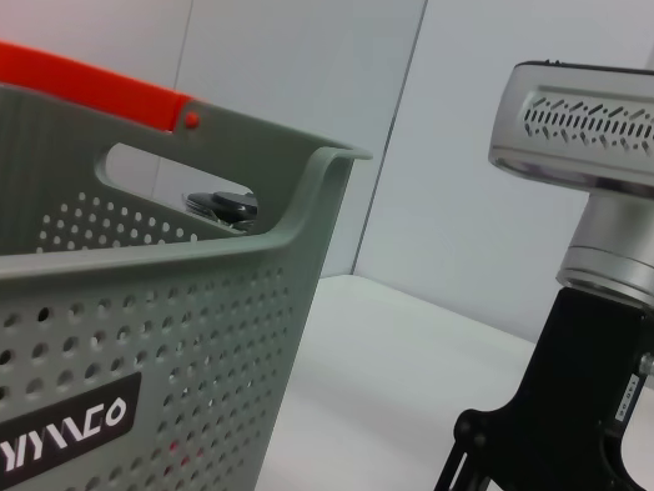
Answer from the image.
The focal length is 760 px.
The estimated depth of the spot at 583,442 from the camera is 324mm.
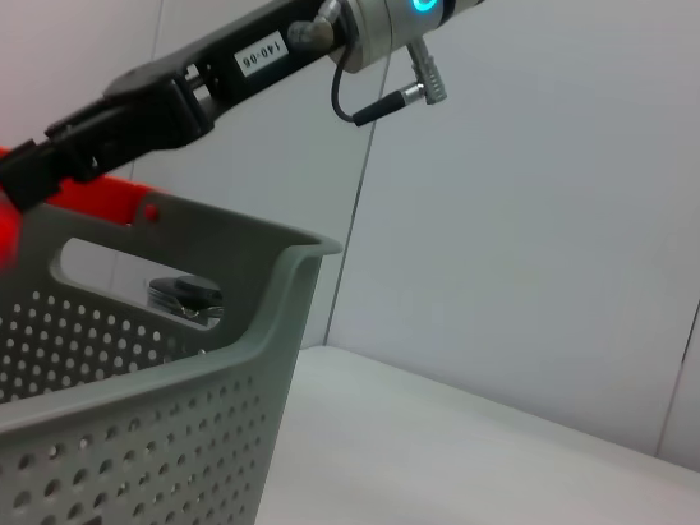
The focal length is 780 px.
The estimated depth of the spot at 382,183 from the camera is 914mm.
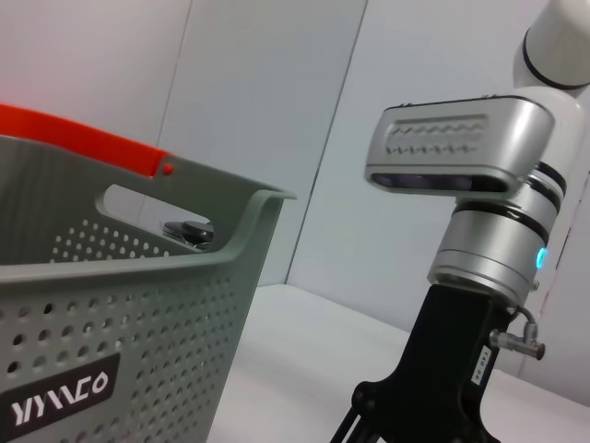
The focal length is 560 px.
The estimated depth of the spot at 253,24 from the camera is 679mm.
